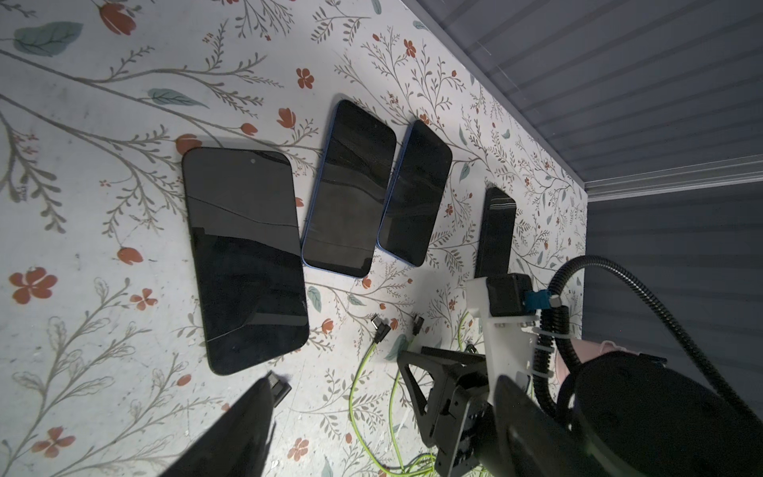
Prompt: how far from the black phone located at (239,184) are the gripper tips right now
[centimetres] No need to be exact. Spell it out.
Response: sixteen centimetres

